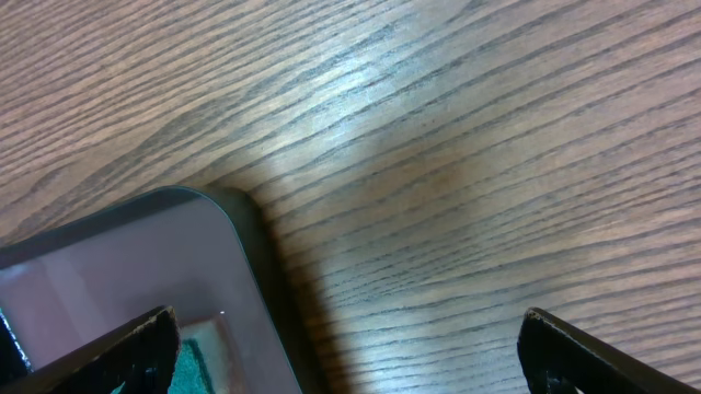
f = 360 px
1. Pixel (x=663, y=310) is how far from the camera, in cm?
16.5
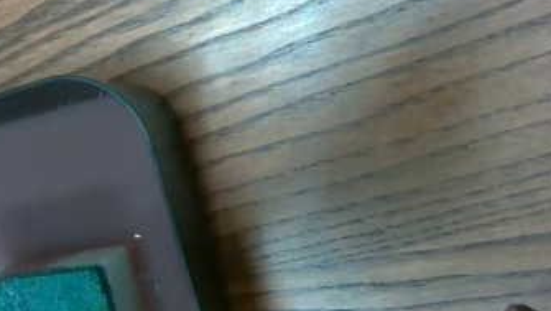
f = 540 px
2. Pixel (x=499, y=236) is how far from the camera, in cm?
18.0
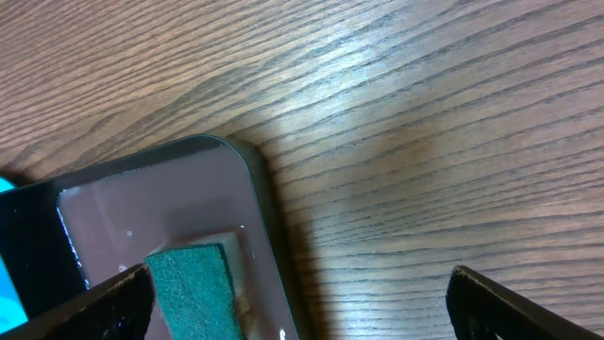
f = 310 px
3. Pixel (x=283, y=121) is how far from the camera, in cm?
18.2
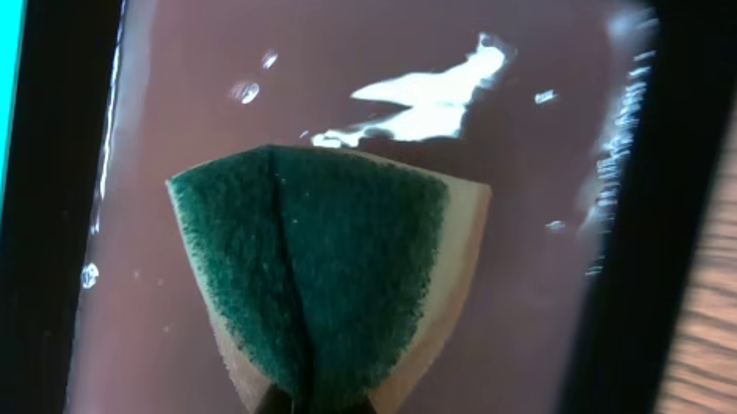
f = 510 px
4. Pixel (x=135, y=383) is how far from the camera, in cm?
17.7
